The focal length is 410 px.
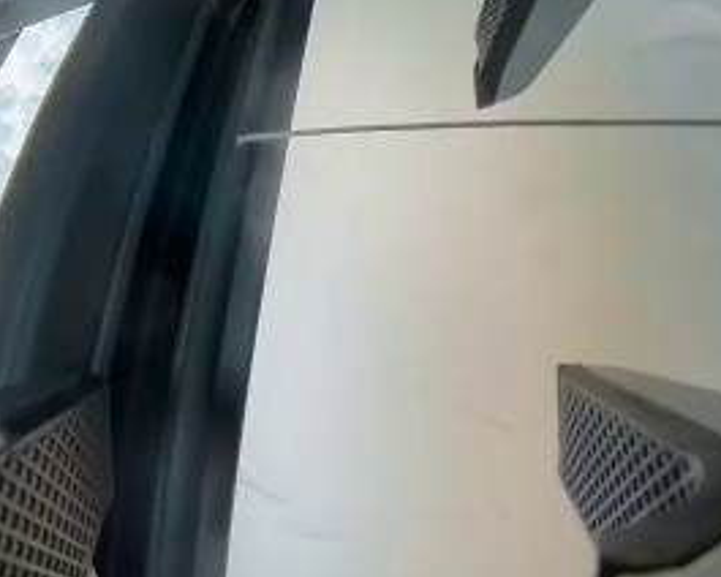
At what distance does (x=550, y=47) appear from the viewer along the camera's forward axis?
9.8cm

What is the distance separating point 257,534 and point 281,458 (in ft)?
0.120

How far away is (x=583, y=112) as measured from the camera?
0.577ft

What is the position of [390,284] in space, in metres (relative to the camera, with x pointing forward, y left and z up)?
(0.184, -0.013, 0.002)

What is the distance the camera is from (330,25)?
8.38 inches

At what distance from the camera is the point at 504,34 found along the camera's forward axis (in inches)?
3.83

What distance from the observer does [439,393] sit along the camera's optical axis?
17.0cm

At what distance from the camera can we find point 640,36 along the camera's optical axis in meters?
0.172

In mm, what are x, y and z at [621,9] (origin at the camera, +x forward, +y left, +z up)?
(176, -153, 149)

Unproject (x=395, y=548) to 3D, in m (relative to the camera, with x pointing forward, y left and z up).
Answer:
(0.157, -0.014, -0.103)

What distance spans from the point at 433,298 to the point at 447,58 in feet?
0.415

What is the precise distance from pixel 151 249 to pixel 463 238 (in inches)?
5.30

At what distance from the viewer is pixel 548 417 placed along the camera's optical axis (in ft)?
0.526

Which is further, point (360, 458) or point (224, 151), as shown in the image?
point (360, 458)

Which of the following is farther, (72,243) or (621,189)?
(621,189)

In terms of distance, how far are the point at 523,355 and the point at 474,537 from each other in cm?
7.3

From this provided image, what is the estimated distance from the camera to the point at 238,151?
92mm

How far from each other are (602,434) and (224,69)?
4.56 inches

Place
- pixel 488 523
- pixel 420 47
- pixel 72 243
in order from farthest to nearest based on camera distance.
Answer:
pixel 420 47, pixel 488 523, pixel 72 243

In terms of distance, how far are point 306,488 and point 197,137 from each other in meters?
0.145

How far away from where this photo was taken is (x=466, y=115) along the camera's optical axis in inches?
7.40

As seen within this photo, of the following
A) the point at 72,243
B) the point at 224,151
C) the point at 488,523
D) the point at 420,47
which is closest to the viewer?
the point at 72,243
